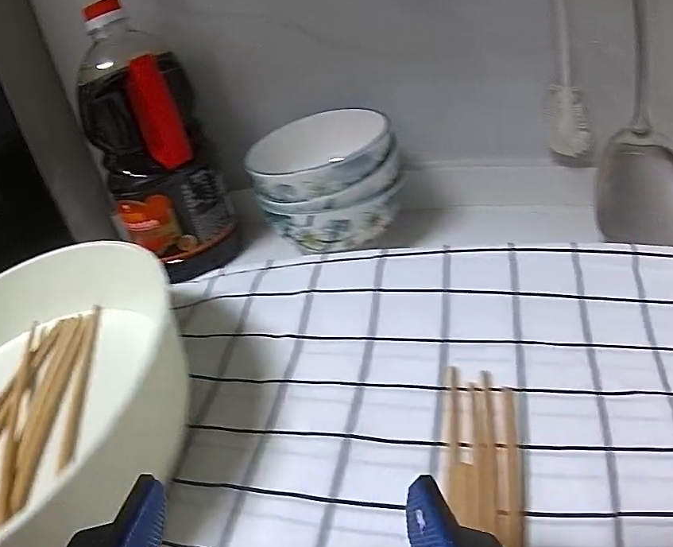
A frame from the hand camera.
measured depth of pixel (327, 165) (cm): 32.9
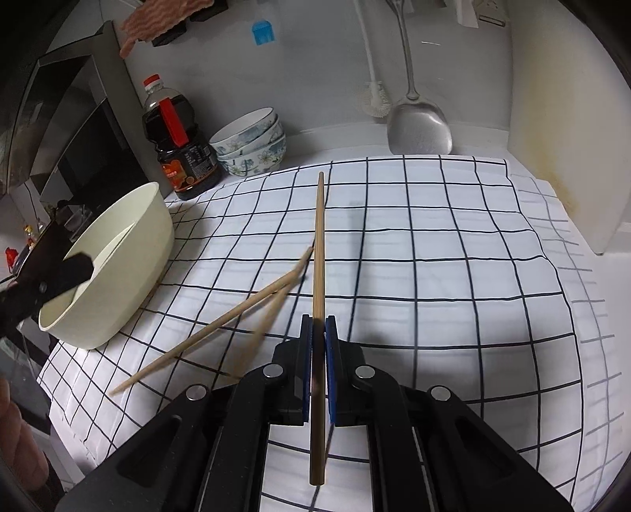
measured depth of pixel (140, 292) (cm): 21.9
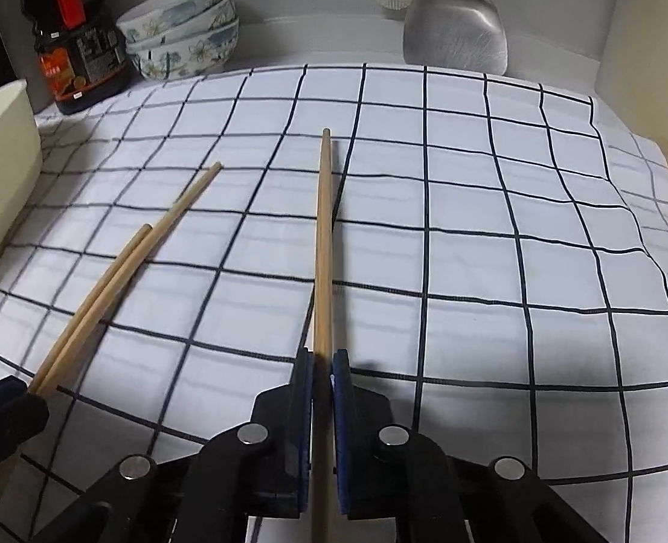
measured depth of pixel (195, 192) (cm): 20.5
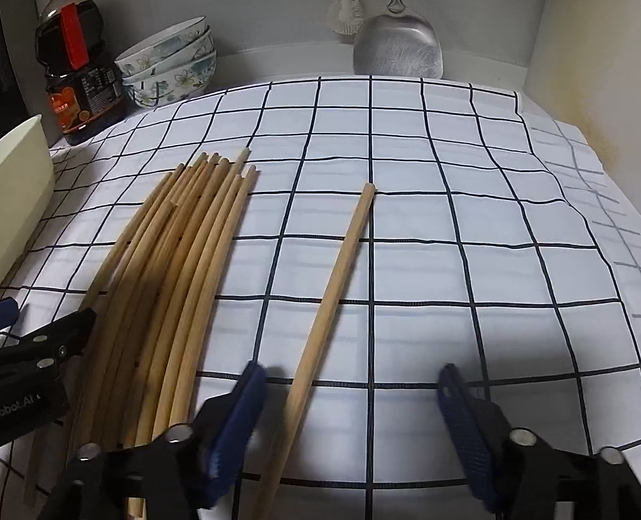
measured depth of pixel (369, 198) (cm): 18.6
